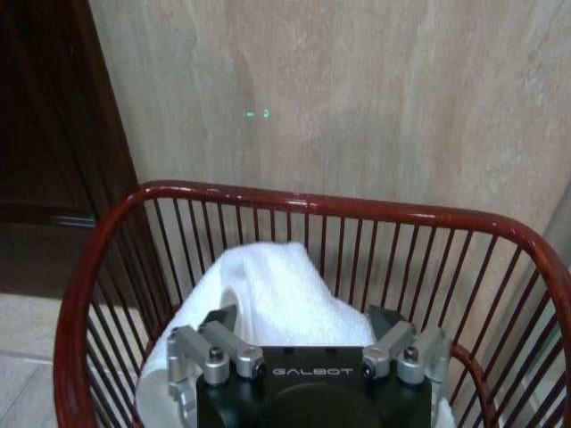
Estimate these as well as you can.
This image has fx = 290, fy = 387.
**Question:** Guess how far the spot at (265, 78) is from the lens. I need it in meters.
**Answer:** 0.279 m

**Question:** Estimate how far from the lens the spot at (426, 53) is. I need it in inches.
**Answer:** 9.9 in

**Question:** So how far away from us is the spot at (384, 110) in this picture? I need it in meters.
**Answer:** 0.278 m

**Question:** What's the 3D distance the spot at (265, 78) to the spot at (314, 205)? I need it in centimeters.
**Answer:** 10.3 cm

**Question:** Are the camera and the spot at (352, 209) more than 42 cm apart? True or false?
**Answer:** False

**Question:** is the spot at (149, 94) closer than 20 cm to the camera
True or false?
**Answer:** False

